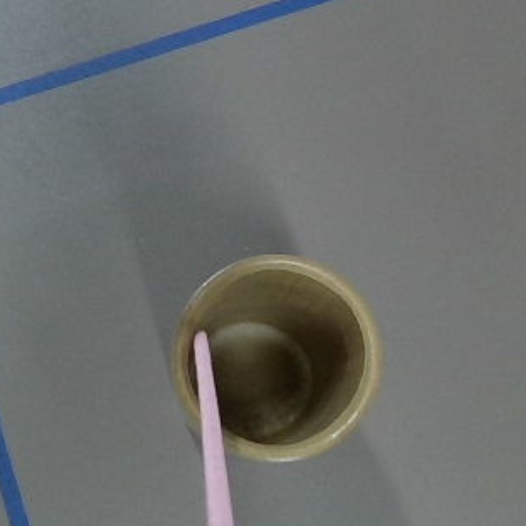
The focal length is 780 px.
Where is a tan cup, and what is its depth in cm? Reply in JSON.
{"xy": [296, 346], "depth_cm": 41.2}
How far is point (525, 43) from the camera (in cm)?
47.3
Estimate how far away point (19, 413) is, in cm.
43.8
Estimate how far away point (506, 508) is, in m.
0.428
